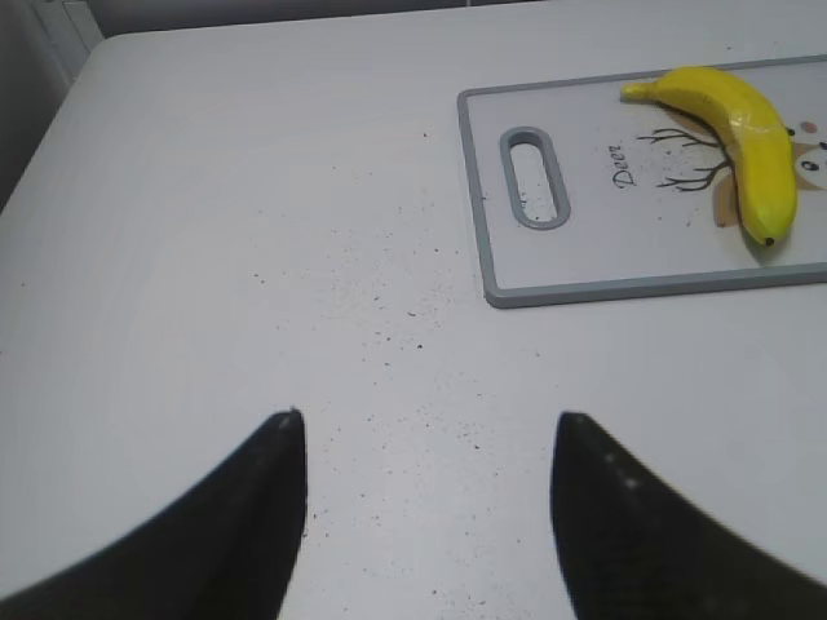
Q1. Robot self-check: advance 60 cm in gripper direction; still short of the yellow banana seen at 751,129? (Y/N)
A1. N.

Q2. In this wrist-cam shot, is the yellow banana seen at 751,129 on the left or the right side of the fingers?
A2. right

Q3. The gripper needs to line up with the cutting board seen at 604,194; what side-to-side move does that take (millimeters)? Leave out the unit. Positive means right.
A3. 129

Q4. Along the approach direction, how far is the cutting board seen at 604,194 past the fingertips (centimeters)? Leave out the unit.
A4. 35.1

